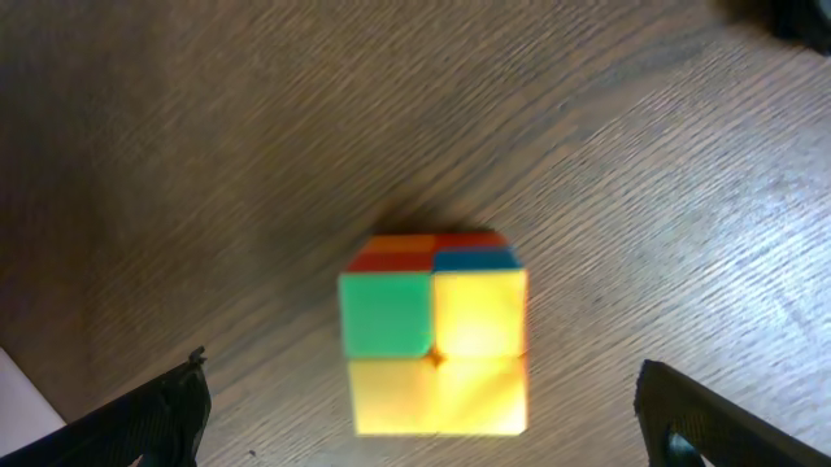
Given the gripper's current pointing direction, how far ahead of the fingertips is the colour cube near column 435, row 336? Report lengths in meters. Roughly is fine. 0.02 meters
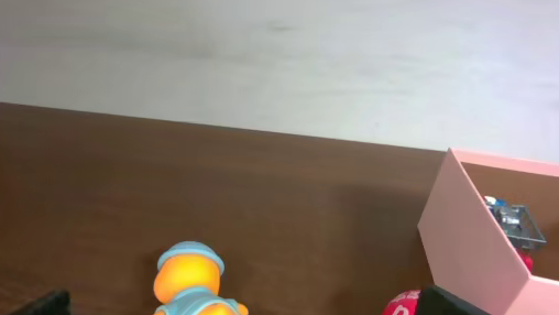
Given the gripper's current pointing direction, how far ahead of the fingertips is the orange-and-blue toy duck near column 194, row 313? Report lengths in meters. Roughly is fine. 0.11 meters
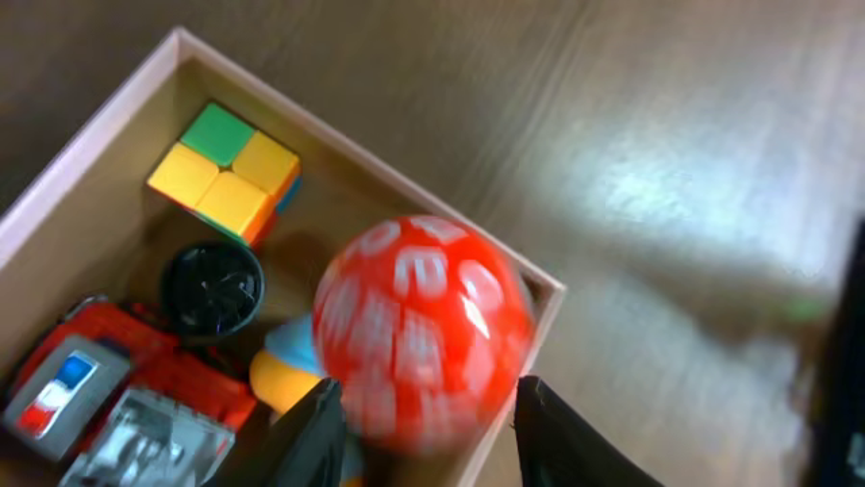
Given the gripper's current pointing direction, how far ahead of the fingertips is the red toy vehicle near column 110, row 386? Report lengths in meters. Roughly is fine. 0.06 meters
